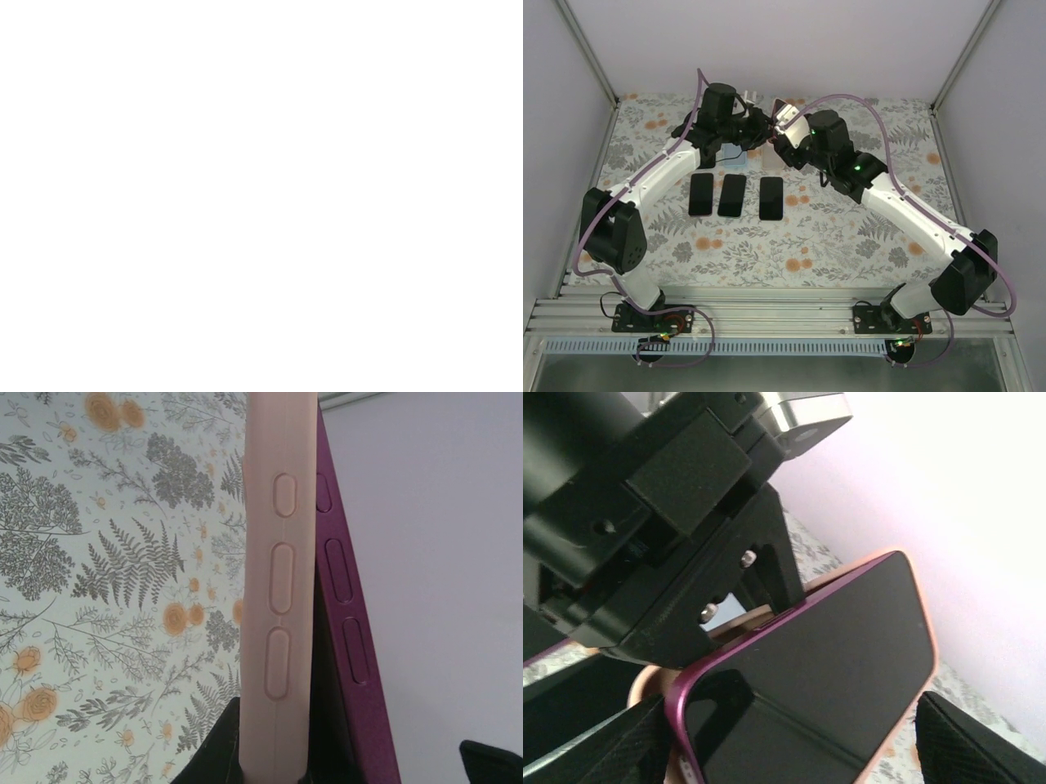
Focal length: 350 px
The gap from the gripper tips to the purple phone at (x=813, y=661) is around 0.027 metres.
